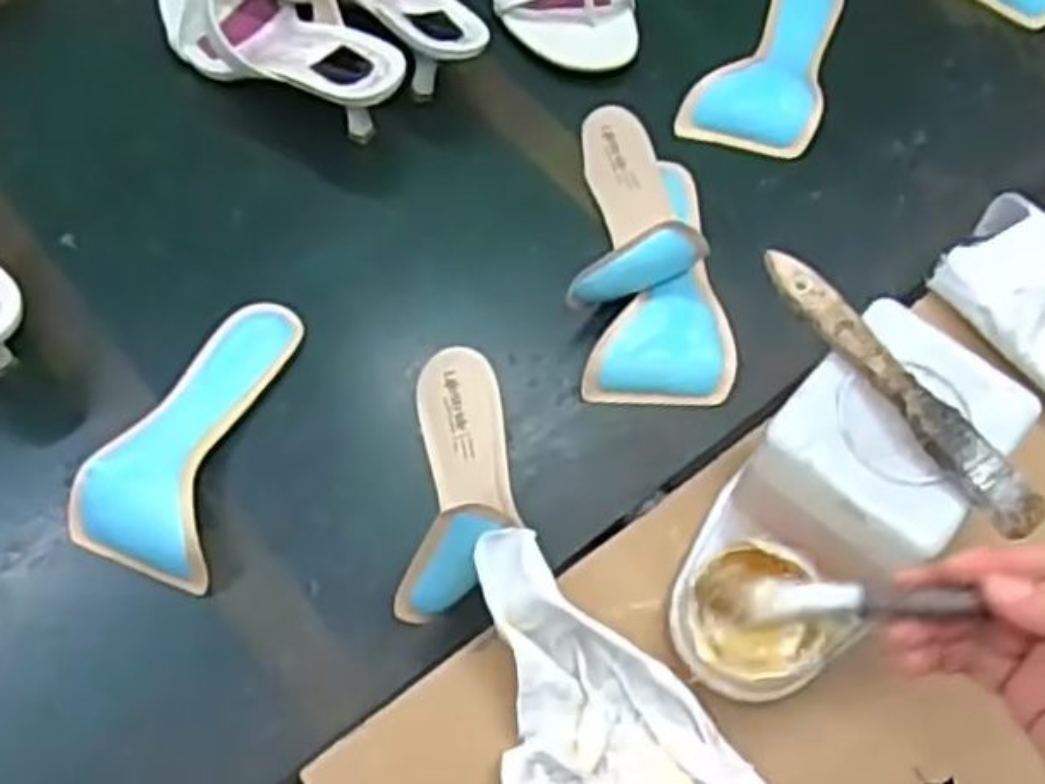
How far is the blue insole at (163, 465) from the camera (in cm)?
66.4
